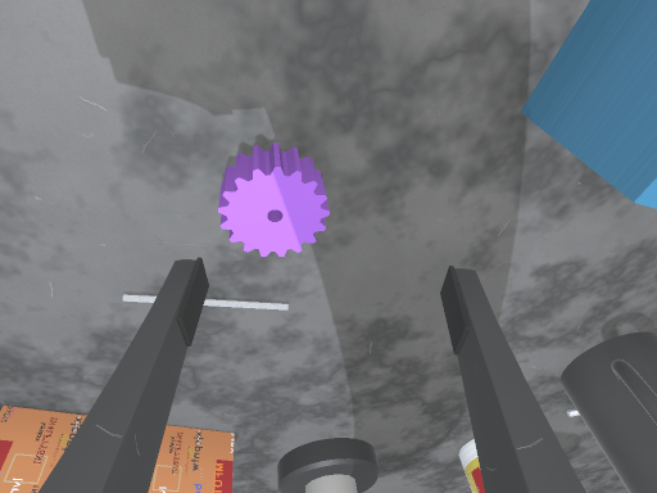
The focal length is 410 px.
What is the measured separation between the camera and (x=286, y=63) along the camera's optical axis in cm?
14.8

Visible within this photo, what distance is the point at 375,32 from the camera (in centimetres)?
14.5

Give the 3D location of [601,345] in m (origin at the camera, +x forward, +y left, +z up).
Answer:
(0.303, -0.201, -0.073)

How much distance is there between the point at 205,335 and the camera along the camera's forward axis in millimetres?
237

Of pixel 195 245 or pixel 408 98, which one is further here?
pixel 195 245

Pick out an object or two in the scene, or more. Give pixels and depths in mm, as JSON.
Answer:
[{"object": "mug", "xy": [619, 406], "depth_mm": 278}, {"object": "gear", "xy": [271, 194], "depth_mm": 159}]

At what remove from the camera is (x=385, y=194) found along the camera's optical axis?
191mm

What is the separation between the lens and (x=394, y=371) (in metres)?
0.290

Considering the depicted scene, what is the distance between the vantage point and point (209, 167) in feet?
0.558

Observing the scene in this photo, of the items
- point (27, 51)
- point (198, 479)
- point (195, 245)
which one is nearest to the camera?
point (27, 51)

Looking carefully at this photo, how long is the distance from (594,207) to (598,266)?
5.1cm

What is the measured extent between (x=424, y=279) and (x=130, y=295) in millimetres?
156

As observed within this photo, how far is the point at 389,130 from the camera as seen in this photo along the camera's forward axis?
170 millimetres

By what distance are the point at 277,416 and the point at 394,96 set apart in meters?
0.246

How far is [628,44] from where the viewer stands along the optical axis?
13.1 cm

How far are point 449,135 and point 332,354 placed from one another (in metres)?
0.157

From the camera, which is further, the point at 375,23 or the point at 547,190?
the point at 547,190

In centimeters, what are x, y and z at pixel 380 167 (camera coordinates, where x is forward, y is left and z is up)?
(18.1, -2.3, 3.5)
